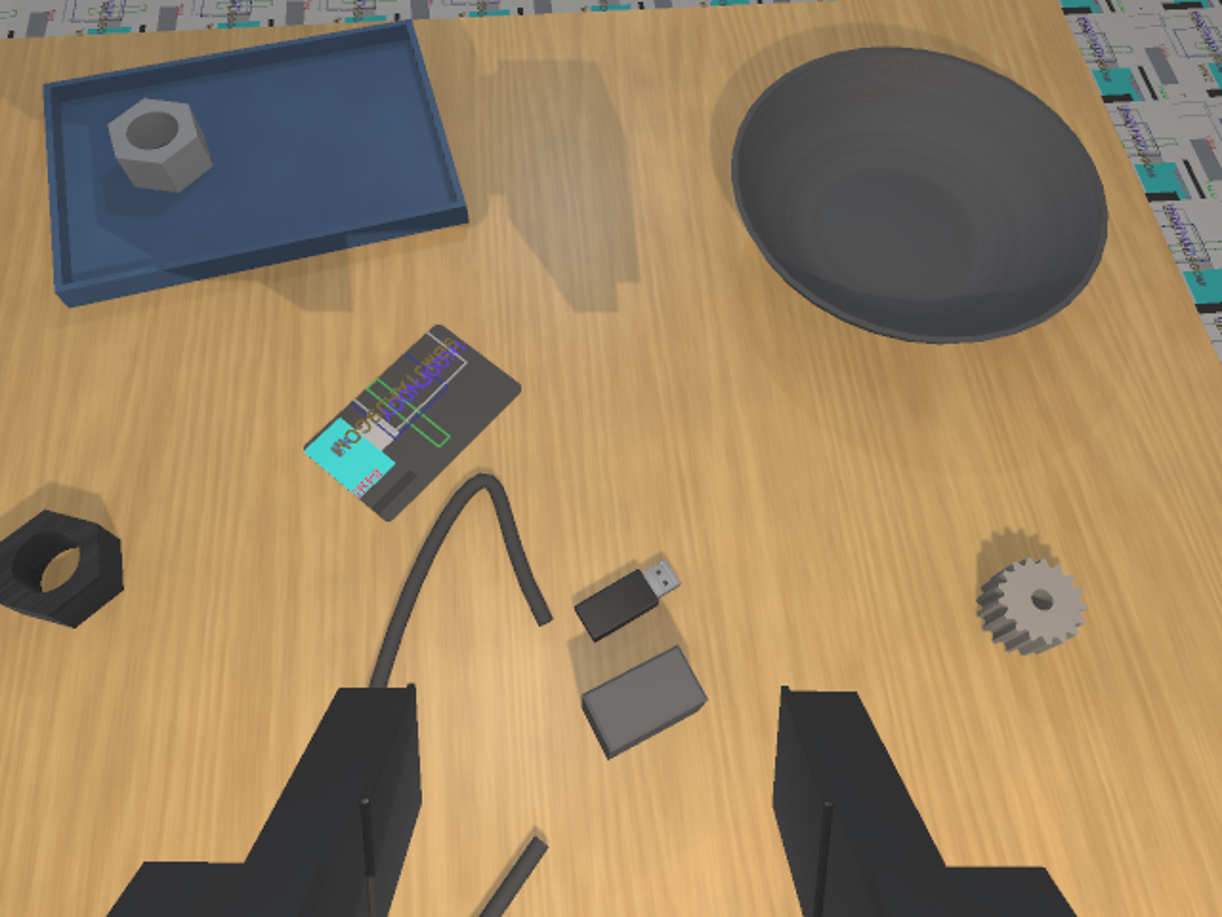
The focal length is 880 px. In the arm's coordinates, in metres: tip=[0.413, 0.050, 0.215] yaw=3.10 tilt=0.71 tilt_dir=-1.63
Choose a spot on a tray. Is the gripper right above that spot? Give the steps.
Tray: pixel (275, 155)
Going straight down, the gripper lands at: (587, 805)
Gap right in the picture: about -0.164 m
Gap up in the picture: about 0.306 m
Picture right, in the arm's axes = (cos(yaw), sin(yaw)) = (cos(3.10), sin(3.10)) = (-0.999, 0.042)
Picture up, in the arm's axes = (-sin(yaw), cos(yaw)) = (-0.042, -0.999)
Move = gap right * picture right + gap up * picture up = -0.164 * (-0.999, 0.042) + 0.306 * (-0.042, -0.999) = (0.151, -0.313) m
New position = tip + move = (0.413, 0.050) + (0.151, -0.313) = (0.564, -0.263) m
Distance to move = sqrt(0.151^2 + (-0.313)^2) = 0.348 m
Lined up (within 0.02 m)? 0.348 >= 0.02, so no
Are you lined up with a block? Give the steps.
Block: pixel (642, 702)
Going straight down, the gripper lands at: (587, 805)
Gap right in the picture: about 0.019 m
Gap up in the picture: about 0.033 m
Picture right, in the arm's axes = (cos(yaw), sin(yaw)) = (cos(3.10), sin(3.10)) = (-0.999, 0.042)
Picture up, in the arm's axes = (-sin(yaw), cos(yaw)) = (-0.042, -0.999)
Move = gap right * picture right + gap up * picture up = 0.019 * (-0.999, 0.042) + 0.033 * (-0.042, -0.999) = (-0.020, -0.032) m
New position = tip + move = (0.413, 0.050) + (-0.020, -0.032) = (0.393, 0.018) m
Distance to move = sqrt((-0.020)^2 + (-0.032)^2) = 0.038 m
Lined up (within 0.02 m)? 0.038 >= 0.02, so no
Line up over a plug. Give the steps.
Plug: pixel (625, 600)
Going straight down, the gripper lands at: (587, 805)
Gap right in the picture: about 0.014 m
Gap up in the picture: about 0.077 m
Picture right, in the arm's axes = (cos(yaw), sin(yaw)) = (cos(3.10), sin(3.10)) = (-0.999, 0.042)
Picture up, in the arm's axes = (-sin(yaw), cos(yaw)) = (-0.042, -0.999)
Move = gap right * picture right + gap up * picture up = 0.014 * (-0.999, 0.042) + 0.077 * (-0.042, -0.999) = (-0.017, -0.076) m
New position = tip + move = (0.413, 0.050) + (-0.017, -0.076) = (0.396, -0.026) m
Distance to move = sqrt((-0.017)^2 + (-0.076)^2) = 0.078 m
Lined up already (within 0.02 m)? 0.078 >= 0.02, so no
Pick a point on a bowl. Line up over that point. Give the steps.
Bowl: pixel (919, 195)
Going straight down, the gripper lands at: (587, 805)
Gap right in the picture: about 0.164 m
Gap up in the picture: about 0.292 m
Picture right, in the arm's axes = (cos(yaw), sin(yaw)) = (cos(3.10), sin(3.10)) = (-0.999, 0.042)
Picture up, in the arm's axes = (-sin(yaw), cos(yaw)) = (-0.042, -0.999)
Move = gap right * picture right + gap up * picture up = 0.164 * (-0.999, 0.042) + 0.292 * (-0.042, -0.999) = (-0.176, -0.285) m
New position = tip + move = (0.413, 0.050) + (-0.176, -0.285) = (0.237, -0.235) m
Distance to move = sqrt((-0.176)^2 + (-0.285)^2) = 0.335 m
Lined up already (within 0.02 m)? 0.335 >= 0.02, so no
